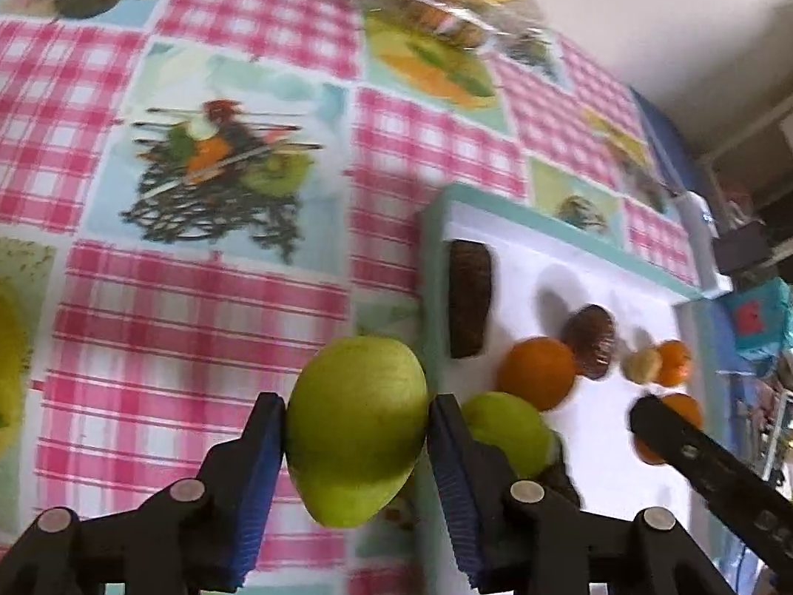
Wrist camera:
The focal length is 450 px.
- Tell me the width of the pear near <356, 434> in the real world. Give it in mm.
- 35 mm.
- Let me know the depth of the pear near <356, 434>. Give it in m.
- 0.105 m.
